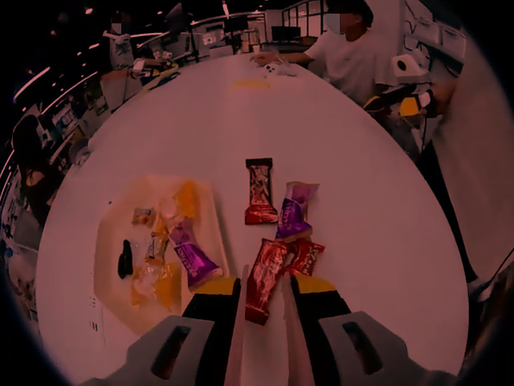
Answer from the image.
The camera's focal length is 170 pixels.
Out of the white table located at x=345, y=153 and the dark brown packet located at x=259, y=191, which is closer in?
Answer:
dark brown packet
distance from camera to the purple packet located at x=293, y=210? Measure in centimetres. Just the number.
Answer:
17.6
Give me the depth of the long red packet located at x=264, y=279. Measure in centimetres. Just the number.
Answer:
14.6
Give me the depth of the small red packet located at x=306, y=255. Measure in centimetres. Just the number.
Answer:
15.5
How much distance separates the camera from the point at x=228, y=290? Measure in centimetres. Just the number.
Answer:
8.8
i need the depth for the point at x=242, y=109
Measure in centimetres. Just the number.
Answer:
36.0
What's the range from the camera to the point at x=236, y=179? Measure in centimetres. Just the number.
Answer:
23.4
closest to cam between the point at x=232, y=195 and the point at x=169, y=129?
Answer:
point at x=232, y=195
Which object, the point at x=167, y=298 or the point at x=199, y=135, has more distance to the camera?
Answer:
point at x=199, y=135
